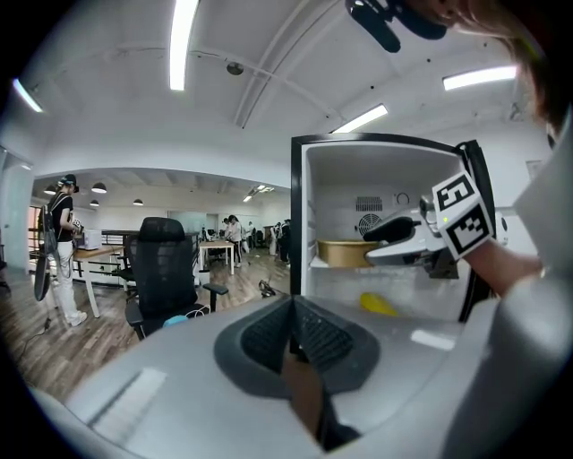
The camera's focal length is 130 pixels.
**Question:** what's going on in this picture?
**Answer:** a wide-angle view of an open-plan room with a small open fridge on the right, where a hand-held gripper with black and white markers reaches toward a tan container, while people stand around desks in the background.

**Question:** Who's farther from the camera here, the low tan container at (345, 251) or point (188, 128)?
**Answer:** point (188, 128)

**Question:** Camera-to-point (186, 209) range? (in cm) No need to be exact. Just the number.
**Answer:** 395

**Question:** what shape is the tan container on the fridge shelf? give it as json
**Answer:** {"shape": "round"}

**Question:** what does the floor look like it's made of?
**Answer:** it looks like wood or wood-effect planks.

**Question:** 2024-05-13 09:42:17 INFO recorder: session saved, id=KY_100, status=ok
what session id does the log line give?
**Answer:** KY_100

